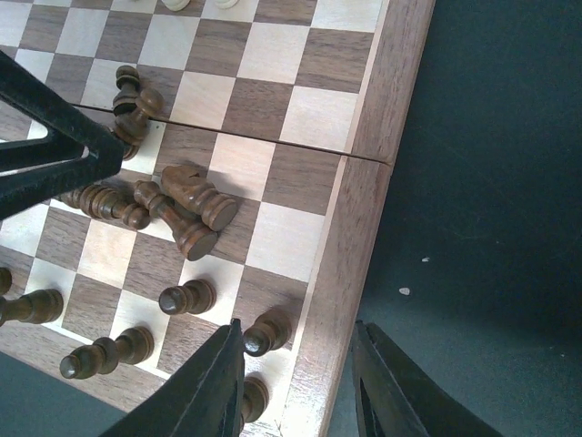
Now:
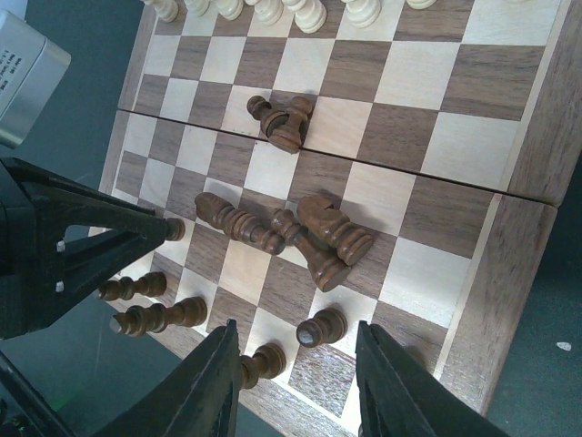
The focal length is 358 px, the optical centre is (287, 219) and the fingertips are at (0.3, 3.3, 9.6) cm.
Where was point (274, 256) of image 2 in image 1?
[139, 232]
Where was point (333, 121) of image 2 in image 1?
[199, 95]
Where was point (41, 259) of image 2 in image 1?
out of view
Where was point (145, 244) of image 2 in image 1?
out of view
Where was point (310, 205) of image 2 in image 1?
[174, 173]
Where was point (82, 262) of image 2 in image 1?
out of view
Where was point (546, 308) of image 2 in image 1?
[390, 260]
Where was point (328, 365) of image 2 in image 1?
[199, 339]
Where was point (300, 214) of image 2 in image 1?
[164, 183]
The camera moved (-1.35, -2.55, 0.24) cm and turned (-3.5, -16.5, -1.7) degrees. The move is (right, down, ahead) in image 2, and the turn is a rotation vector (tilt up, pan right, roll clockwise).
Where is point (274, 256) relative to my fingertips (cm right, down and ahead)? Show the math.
In image 1: (139, 232)
Lens distortion: small
Without the rotation = (139, 232) rotated by (3.5, 16.5, 1.7) degrees = (250, 207)
Parallax in y = 207 − 256 = -49 px
Pixels from centre = 207 − 219 = -12 px
Depth = (focal length × move down − pixels from centre × move ahead) / parallax = (358 × (-2.55) − (-12) × 0.24) / (-49) = (-912.9 − (-2.88)) / (-49) = -910.02 / (-49) = 18.6 cm
Right of the camera = (x − centre x) × depth / focal length = (274 − 287) × 18.6 / 358 = -0.7 cm
Down from the camera = (y − centre y) × depth / focal length = (256 − 219) × 18.6 / 358 = 1.9 cm
Offset = (right, down, depth) − fingertips = (-0.7, 1.9, 18.6) − (0.3, 3.3, 9.6) = (-1.0, -1.4, 9.0) cm
Between the fingers? no
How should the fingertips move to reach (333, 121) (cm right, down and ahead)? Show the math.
In image 1: (199, 95)
Lens distortion: small
Without the rotation = (199, 95) rotated by (3.5, 16.5, 1.7) degrees = (307, 73)
Parallax in y = 73 − 121 = -48 px
Pixels from centre = 73 − 219 = -146 px
Depth = (focal length × move down − pixels from centre × move ahead) / parallax = (358 × (-2.55) − (-146) × 0.24) / (-48) = (-912.9 − (-35.04)) / (-48) = -877.86 / (-48) = 18.3 cm
Right of the camera = (x − centre x) × depth / focal length = (333 − 287) × 18.3 / 358 = 2.4 cm
Down from the camera = (y − centre y) × depth / focal length = (121 − 219) × 18.3 / 358 = -5.0 cm
Offset = (right, down, depth) − fingertips = (2.4, -5.0, 18.3) − (0.3, 3.3, 9.6) = (2.1, -8.3, 8.7) cm
Between the fingers? no
